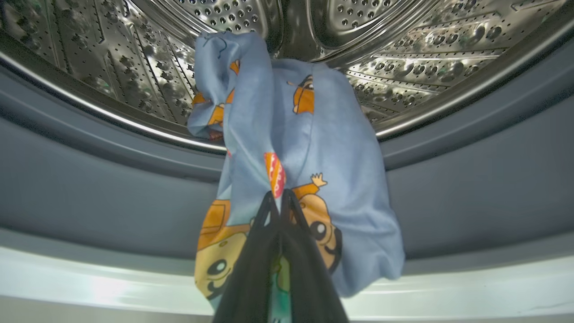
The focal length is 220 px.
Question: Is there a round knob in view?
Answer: No.

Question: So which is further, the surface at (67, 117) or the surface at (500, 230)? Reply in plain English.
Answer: The surface at (67, 117) is more distant.

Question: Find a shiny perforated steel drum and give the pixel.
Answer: (403, 67)

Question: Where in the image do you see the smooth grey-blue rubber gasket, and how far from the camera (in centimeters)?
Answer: (89, 189), 11 centimetres

